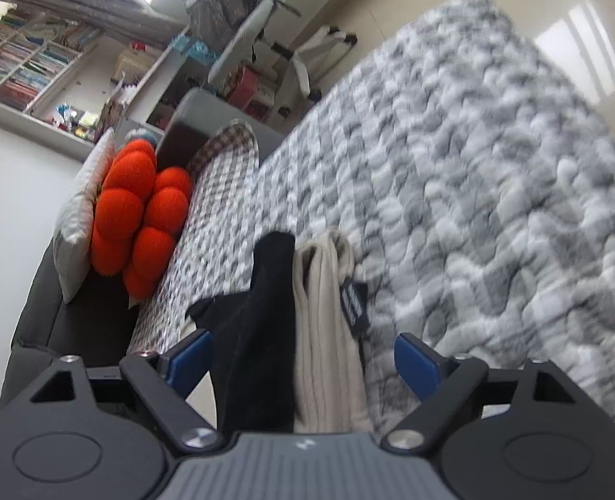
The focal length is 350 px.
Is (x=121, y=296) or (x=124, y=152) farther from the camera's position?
(x=121, y=296)

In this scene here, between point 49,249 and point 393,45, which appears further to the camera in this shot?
point 49,249

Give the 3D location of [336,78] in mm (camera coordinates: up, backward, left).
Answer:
(757, -1429, -131)

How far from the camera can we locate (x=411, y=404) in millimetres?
148

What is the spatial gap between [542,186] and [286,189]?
25.9cm

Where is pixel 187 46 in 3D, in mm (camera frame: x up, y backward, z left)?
(1138, -1652, 668)

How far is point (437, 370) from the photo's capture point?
9.8 centimetres

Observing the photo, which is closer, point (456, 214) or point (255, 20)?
point (456, 214)

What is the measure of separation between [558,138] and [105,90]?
232.8 cm

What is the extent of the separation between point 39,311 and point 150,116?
1.000m

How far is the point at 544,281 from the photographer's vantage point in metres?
0.121

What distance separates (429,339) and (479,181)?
0.085 metres

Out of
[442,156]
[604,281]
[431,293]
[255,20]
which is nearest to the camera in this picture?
[604,281]

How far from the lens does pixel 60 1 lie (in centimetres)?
137.5

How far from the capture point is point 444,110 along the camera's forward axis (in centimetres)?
20.8

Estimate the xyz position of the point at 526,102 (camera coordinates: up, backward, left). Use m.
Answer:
(0.089, -0.169, -0.132)

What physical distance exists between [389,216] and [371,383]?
10.0 centimetres

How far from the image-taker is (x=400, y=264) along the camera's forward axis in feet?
0.623

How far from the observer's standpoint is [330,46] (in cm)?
150.0

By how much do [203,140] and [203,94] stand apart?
0.543 feet

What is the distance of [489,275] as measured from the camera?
0.143 m

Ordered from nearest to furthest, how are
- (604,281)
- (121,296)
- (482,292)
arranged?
(604,281)
(482,292)
(121,296)

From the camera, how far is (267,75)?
2077 millimetres
